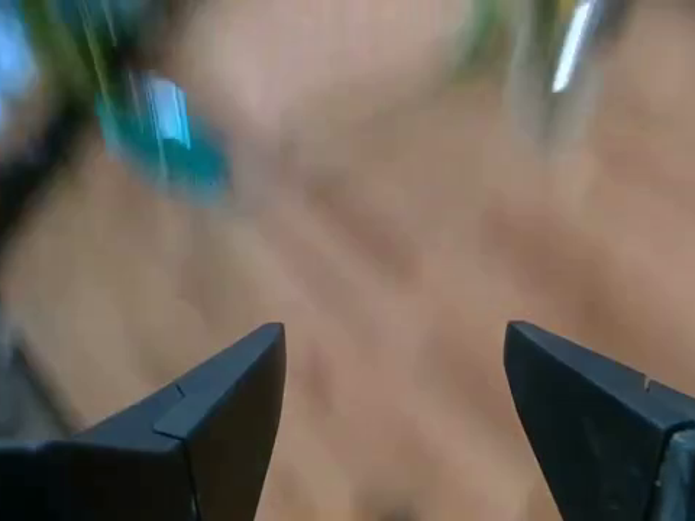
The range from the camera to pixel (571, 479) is 7.9 centimeters.
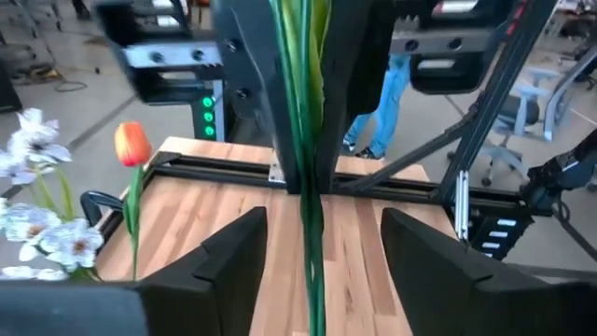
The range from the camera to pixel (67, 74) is 338.2 centimeters.
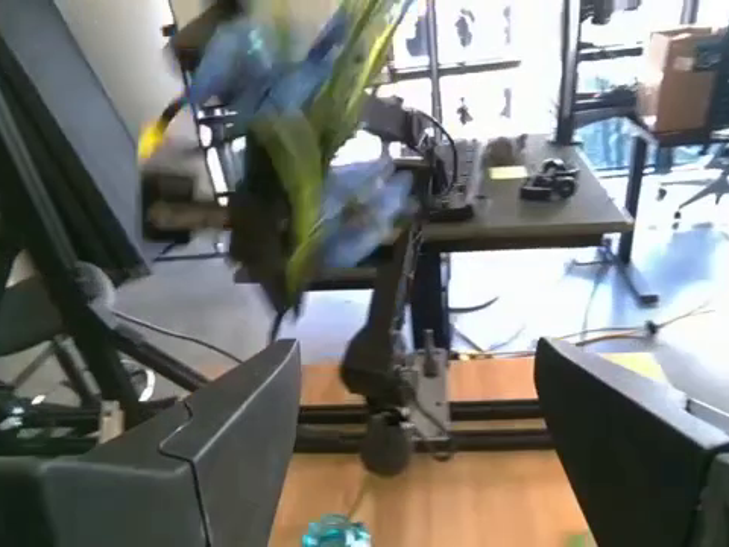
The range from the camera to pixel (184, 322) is 265.1 centimeters.
